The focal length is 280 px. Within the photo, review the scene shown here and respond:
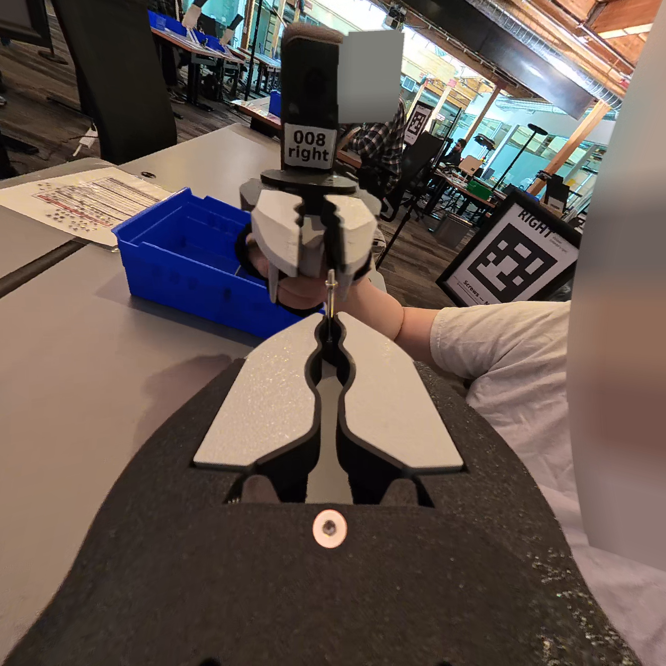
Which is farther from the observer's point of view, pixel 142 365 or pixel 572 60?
pixel 572 60

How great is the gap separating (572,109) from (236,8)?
5.907m

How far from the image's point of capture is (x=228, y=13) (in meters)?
4.467

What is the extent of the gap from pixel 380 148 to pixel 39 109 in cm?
268.8

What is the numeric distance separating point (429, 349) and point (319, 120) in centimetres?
34.2

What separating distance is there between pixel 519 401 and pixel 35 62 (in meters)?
5.008

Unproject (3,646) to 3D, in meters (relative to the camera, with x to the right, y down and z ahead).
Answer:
(-0.207, 0.197, 0.176)

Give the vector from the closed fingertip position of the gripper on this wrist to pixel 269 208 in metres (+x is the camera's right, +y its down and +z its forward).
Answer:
(-0.034, -0.061, 0.011)

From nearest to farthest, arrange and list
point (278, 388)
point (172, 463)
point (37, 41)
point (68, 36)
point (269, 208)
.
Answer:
point (172, 463), point (278, 388), point (269, 208), point (37, 41), point (68, 36)

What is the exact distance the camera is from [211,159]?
1006 millimetres

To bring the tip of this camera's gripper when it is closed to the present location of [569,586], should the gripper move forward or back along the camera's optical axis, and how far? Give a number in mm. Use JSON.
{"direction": "back", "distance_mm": 98}

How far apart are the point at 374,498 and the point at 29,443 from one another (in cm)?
33.6

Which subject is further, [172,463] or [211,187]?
[211,187]

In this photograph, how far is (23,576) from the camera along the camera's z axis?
0.647 ft

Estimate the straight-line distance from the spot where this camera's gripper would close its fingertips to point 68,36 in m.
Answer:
1.211

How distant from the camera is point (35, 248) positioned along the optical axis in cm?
39.7

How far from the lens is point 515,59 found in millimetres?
4520

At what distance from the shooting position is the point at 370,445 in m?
0.068

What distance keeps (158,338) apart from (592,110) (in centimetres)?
740.5

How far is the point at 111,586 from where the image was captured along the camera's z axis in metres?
0.042

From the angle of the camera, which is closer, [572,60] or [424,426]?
[424,426]

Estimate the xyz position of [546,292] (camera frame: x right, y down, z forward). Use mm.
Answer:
(509, -95, 666)

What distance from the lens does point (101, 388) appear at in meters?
0.303

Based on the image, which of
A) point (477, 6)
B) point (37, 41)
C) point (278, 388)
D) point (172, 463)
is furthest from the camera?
point (477, 6)

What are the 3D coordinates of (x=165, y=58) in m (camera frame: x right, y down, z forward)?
(-2.026, -3.324, 3.383)

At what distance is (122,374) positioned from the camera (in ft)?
1.058

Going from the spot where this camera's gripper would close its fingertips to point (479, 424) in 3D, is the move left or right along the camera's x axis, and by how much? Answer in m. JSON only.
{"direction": "right", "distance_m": 0.040}
